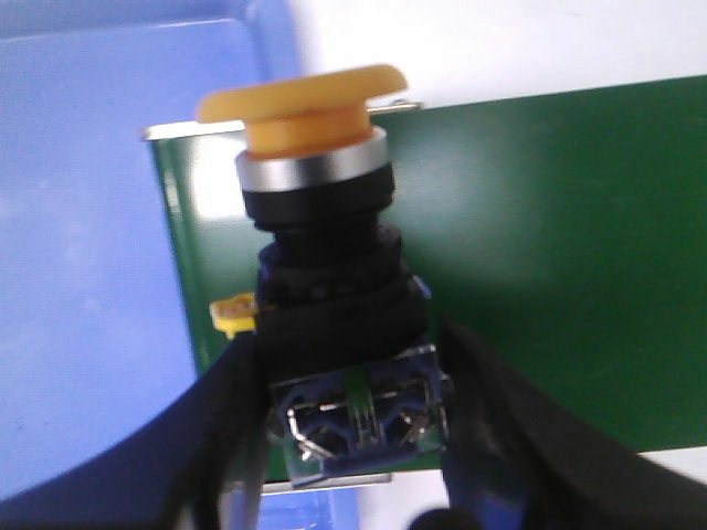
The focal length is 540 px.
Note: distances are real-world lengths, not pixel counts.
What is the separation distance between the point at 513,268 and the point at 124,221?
0.626 feet

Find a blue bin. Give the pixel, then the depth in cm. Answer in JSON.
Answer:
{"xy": [90, 221], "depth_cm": 27.8}

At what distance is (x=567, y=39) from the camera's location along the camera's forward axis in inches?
10.01

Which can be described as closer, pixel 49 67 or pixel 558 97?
pixel 558 97

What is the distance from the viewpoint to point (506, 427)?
3.16 inches

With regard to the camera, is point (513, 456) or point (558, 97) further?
point (558, 97)

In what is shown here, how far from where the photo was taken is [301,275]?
105 millimetres

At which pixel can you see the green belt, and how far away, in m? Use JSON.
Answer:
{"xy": [552, 254], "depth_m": 0.206}

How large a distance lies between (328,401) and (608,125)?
0.520 ft

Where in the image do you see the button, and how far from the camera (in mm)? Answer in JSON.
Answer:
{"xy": [232, 315], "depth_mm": 114}

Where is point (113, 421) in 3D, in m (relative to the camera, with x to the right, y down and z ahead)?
(-0.129, 0.095, 0.293)

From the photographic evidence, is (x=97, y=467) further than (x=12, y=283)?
No

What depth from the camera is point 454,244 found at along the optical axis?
0.679 ft

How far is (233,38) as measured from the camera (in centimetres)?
26.2

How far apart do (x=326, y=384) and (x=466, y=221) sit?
0.13m

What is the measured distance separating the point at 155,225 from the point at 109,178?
32 millimetres

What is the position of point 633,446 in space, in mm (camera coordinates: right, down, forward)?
(110, 80, 216)

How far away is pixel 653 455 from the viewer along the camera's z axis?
0.932 ft

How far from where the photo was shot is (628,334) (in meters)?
0.21

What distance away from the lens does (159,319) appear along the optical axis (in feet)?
0.93
